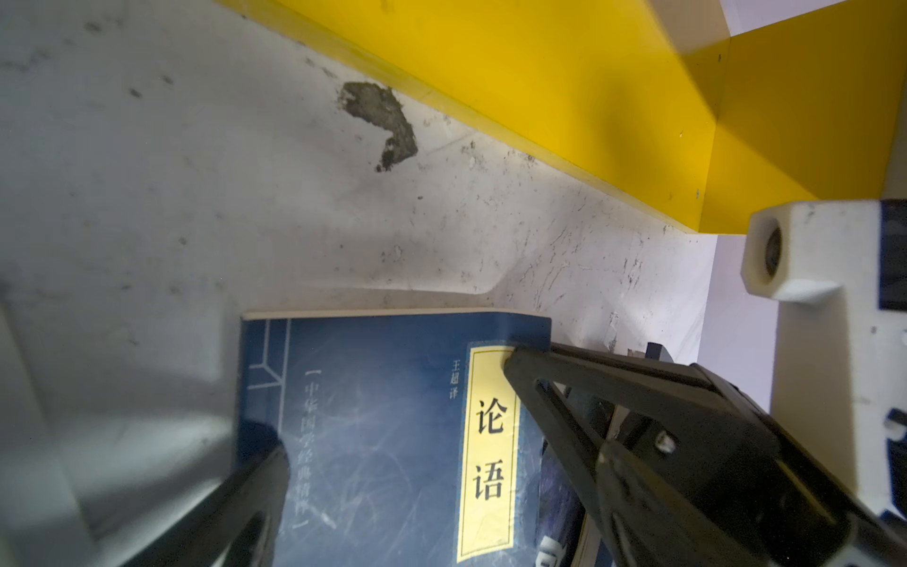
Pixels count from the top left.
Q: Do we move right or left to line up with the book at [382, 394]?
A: left
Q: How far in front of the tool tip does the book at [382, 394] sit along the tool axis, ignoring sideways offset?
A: approximately 2.6 cm
